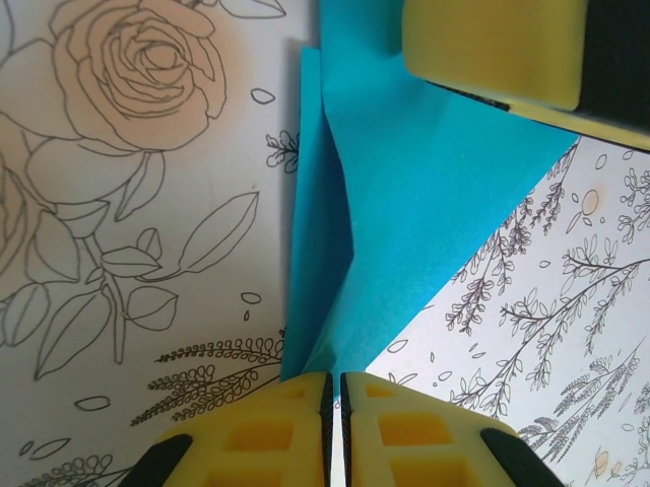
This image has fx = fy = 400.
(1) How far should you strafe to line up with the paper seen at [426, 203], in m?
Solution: Right 0.022 metres.
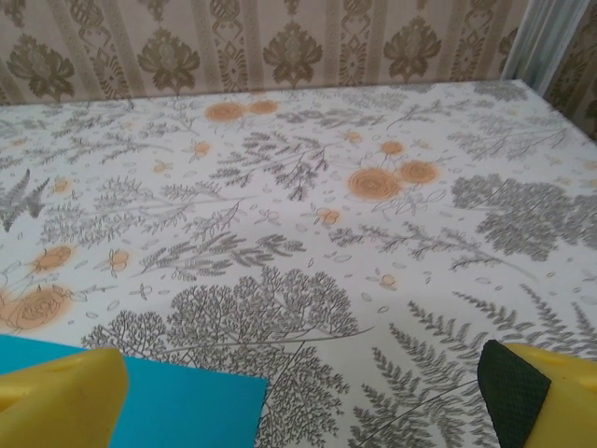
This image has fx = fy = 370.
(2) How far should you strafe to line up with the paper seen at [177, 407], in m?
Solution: Left 0.061 metres.
